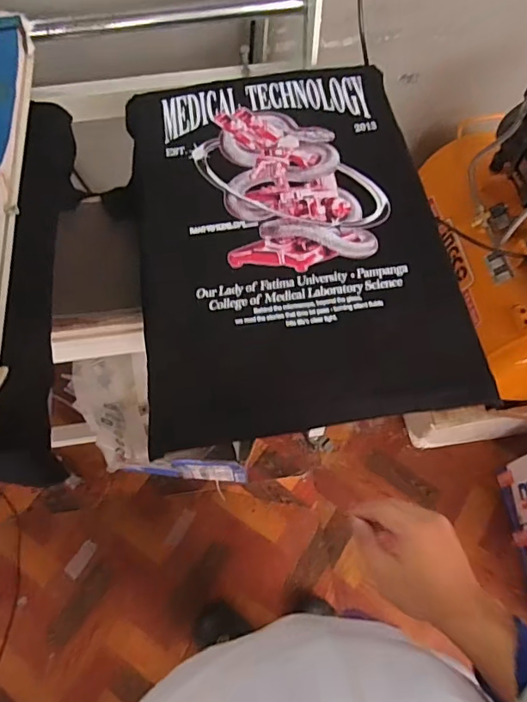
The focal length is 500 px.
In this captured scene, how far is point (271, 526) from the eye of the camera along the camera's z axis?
1405mm

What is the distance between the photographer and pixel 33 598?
1325 millimetres

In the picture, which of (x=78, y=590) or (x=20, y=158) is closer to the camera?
(x=20, y=158)

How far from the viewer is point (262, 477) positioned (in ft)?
4.723

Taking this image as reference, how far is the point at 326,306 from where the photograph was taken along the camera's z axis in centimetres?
62.0

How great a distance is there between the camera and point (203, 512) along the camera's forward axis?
1.406 meters

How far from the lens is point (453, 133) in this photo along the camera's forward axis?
133.9cm

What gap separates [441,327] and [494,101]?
40.40 inches

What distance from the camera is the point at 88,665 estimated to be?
1283mm

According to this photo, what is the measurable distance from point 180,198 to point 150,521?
1.004m

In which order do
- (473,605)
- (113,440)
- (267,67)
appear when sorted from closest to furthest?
(473,605) < (267,67) < (113,440)

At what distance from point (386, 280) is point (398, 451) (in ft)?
3.096

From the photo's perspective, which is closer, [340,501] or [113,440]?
[113,440]

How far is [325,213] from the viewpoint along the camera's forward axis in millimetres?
691

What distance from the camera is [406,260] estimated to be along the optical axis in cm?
64.2

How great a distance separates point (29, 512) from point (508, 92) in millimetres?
1717

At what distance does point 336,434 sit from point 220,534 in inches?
17.20

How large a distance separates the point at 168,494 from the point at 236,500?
194 millimetres

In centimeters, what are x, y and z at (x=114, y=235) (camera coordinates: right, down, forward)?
(-23.8, -18.6, 79.6)

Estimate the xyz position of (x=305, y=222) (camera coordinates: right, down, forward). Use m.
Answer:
(0.058, -0.176, 0.684)

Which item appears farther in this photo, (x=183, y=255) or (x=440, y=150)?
(x=440, y=150)

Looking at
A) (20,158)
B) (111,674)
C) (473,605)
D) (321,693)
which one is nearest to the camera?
(321,693)

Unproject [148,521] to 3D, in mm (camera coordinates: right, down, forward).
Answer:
(-324, 478, 1397)
